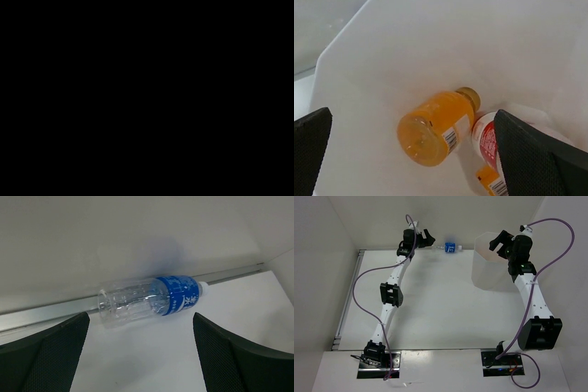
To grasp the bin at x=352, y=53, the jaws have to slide left.
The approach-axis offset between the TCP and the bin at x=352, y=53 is 94 mm.
